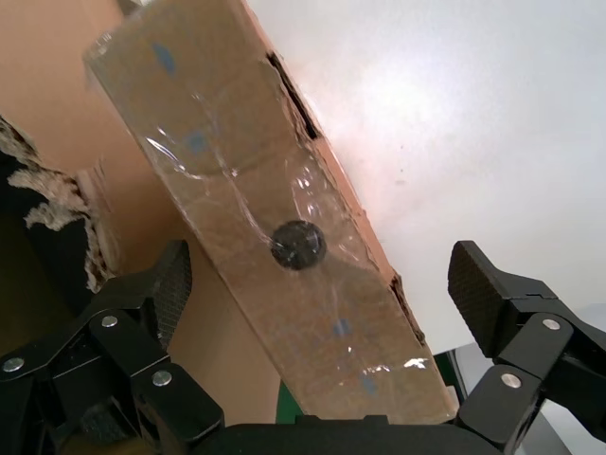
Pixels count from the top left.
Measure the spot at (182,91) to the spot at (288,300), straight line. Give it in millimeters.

Around 79 mm

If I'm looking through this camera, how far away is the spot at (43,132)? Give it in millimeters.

Around 194 mm

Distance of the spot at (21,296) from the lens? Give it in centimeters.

Around 46 cm

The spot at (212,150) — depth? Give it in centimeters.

Around 13 cm

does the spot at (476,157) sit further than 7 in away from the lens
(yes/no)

Yes

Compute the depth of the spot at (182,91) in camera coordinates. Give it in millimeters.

Around 129 mm

